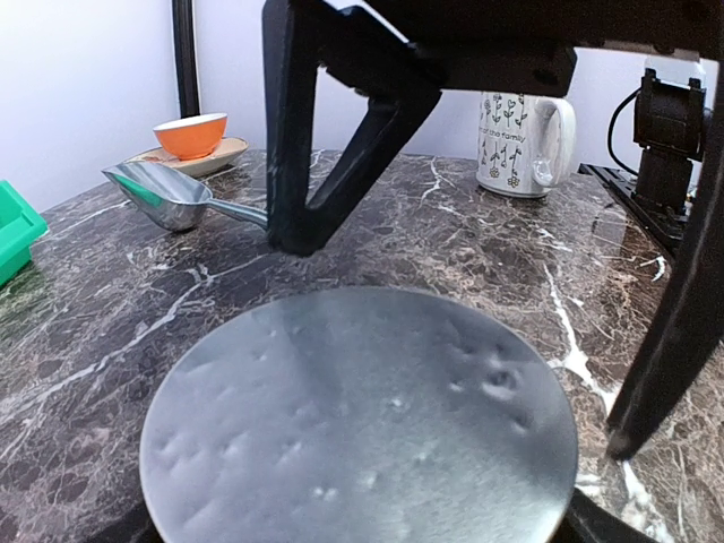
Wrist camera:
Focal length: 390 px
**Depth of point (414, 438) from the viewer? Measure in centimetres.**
6.0 cm

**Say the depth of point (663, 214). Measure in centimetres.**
31.2 cm

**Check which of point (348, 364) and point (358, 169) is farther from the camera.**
point (358, 169)

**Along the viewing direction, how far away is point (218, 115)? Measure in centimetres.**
54.5 cm

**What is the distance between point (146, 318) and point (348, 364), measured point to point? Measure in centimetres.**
17.5 cm

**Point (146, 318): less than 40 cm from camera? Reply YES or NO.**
YES

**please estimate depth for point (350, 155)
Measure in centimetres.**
12.1 cm

